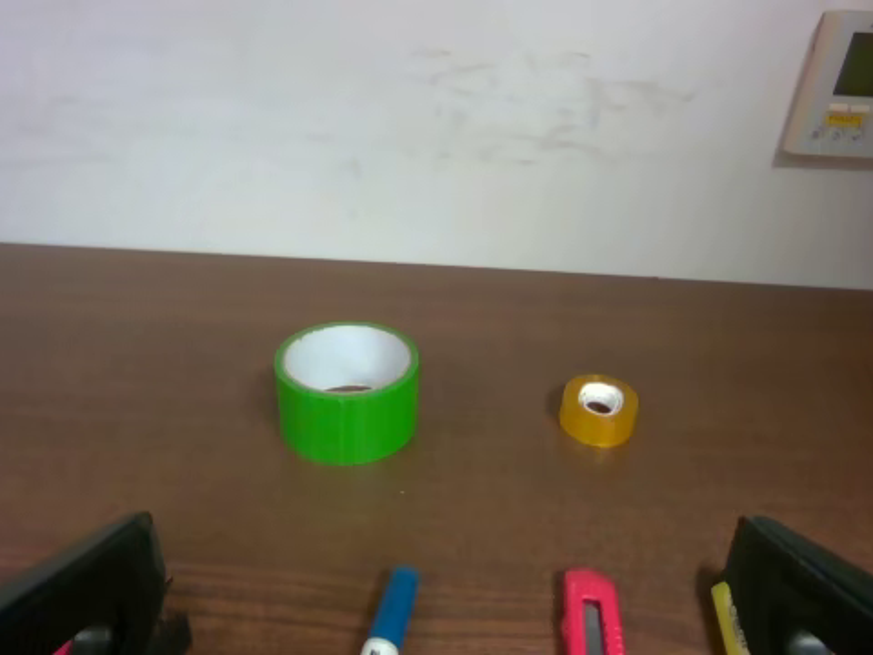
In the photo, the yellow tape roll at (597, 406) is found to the right of the gripper.
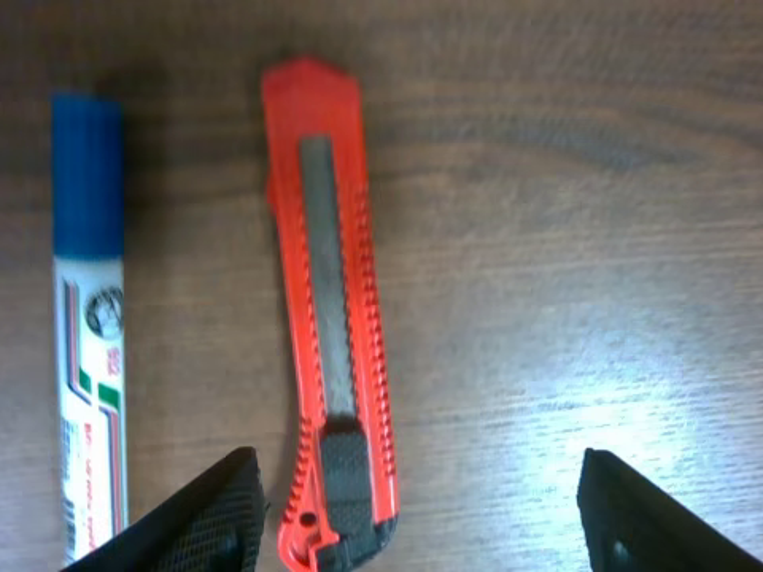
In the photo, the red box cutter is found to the left of the gripper.
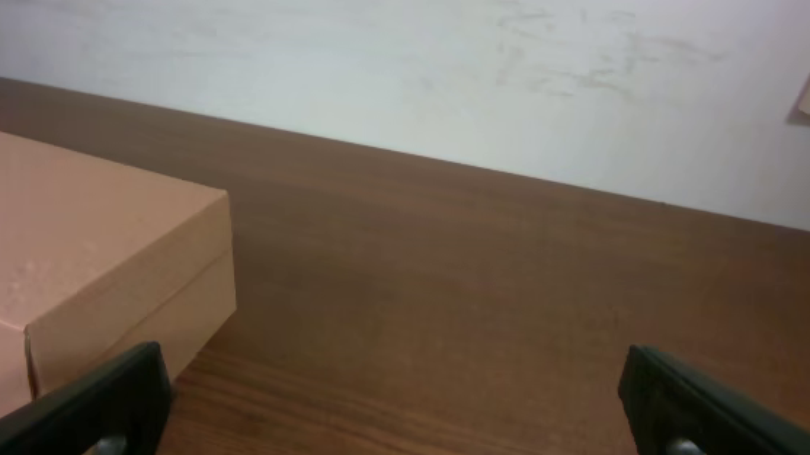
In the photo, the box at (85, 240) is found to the left of the gripper.
